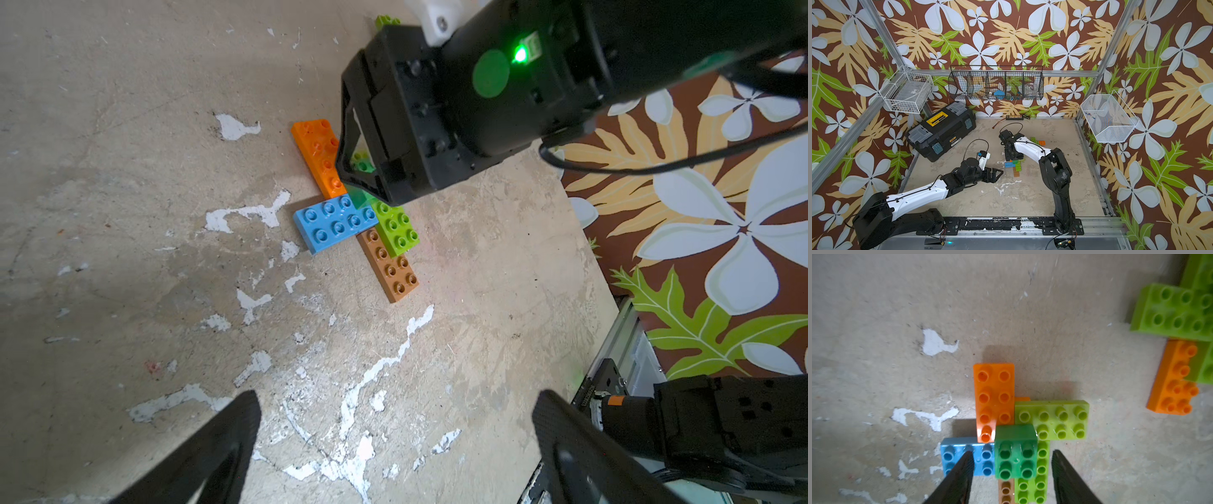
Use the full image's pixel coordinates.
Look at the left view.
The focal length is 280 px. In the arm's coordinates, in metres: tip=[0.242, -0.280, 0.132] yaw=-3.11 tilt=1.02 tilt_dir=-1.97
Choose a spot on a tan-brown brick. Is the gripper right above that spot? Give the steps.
Tan-brown brick: at (389, 270)
Going straight down, the gripper lands at: (295, 396)
Error right in the image ~ 0.061 m
Error up in the image ~ 0.089 m
Image right, in the arm's axes = (cos(yaw), sin(yaw)) = (cos(-3.11), sin(-3.11)) = (-1.000, -0.032)
Image up, in the arm's axes = (-sin(yaw), cos(yaw)) = (0.032, -1.000)
Move = error right * image right + error up * image up = 0.061 * (-1.000, -0.032) + 0.089 * (0.032, -1.000) = (-0.058, -0.091) m
Target = tip + move = (0.242, -0.280) + (-0.058, -0.091) = (0.184, -0.371) m
Distance to move = sqrt((-0.058)**2 + (-0.091)**2) = 0.108 m
Lined up (within 0.02 m)? 0.108 >= 0.02, so no
